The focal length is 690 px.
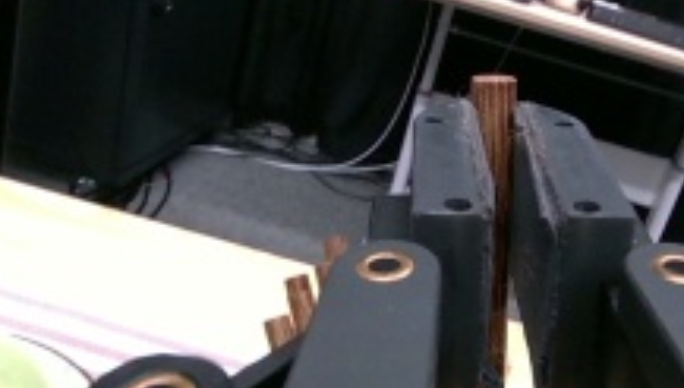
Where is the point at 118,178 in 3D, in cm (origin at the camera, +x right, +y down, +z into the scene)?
(-53.3, -4.2, 174.2)

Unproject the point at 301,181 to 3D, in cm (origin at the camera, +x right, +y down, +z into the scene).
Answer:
(-11.9, -4.2, 214.8)

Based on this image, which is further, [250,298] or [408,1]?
[408,1]

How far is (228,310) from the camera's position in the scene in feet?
1.734

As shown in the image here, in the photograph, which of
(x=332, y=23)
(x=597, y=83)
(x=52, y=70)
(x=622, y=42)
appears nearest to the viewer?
(x=622, y=42)

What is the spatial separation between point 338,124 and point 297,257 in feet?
2.078

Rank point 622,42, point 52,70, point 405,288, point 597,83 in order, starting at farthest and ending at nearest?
1. point 597,83
2. point 52,70
3. point 622,42
4. point 405,288

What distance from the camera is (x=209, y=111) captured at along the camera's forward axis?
2135mm

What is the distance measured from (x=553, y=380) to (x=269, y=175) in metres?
2.067

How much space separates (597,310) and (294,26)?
2194 millimetres

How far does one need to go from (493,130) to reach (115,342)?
0.425m

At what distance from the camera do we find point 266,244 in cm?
180.0

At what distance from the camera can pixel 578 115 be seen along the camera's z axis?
2.001 metres

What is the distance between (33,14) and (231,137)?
0.822 metres

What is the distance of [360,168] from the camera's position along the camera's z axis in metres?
2.245

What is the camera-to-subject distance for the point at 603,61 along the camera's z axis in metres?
1.911

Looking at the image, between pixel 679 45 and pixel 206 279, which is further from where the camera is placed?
pixel 679 45

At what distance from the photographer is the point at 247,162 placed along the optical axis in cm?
218.9

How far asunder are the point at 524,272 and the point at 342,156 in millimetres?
2219

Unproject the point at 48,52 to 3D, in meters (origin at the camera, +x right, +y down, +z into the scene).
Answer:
(-0.656, -0.325, 1.625)

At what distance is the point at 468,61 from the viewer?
6.657ft

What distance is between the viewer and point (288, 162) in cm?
224.7

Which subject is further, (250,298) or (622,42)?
(622,42)
